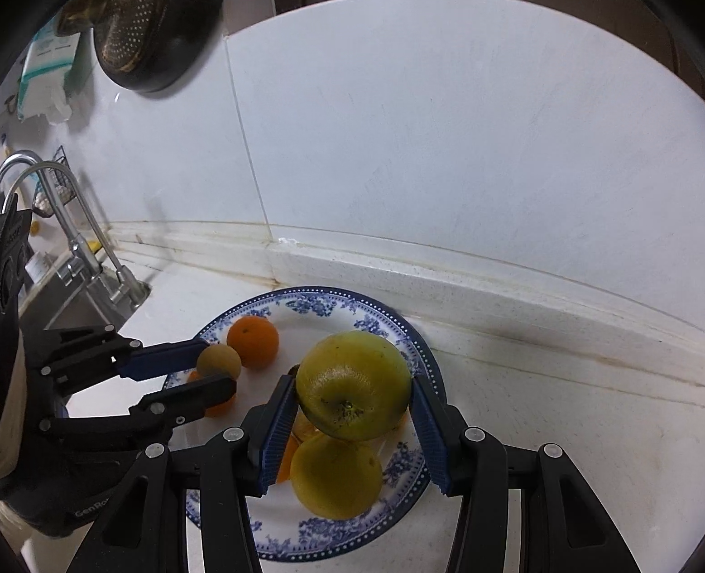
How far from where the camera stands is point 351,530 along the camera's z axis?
0.348 feet

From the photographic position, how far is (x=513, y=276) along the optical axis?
18.1 cm

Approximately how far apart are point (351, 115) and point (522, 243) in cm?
14.2

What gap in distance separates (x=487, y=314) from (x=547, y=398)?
3.27 inches

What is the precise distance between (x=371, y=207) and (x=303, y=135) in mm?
74

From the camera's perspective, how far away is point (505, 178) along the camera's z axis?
14.3cm

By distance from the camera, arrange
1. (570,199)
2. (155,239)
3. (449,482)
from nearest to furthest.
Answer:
1. (449,482)
2. (570,199)
3. (155,239)

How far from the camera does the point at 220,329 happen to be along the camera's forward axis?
227 mm

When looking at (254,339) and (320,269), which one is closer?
(254,339)

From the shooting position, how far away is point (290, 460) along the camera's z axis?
0.426 ft

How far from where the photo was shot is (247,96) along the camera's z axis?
0.17 m

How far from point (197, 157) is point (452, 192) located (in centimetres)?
23.5

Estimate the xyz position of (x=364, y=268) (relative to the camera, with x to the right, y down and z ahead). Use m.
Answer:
(0.010, -0.014, 0.224)

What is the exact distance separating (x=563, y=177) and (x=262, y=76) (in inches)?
8.27

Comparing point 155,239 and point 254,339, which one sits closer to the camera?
point 254,339

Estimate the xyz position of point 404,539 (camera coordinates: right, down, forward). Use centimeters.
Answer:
(3.0, 14.2, 10.6)

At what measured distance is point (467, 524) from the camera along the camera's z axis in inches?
1.55

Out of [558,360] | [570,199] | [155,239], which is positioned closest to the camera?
[570,199]

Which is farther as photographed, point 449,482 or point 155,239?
point 155,239

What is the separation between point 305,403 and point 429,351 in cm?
11.0

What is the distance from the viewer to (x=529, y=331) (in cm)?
18.9

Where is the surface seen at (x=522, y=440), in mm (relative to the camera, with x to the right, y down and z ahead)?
(115, 101, 140)

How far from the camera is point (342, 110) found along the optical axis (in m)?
0.15
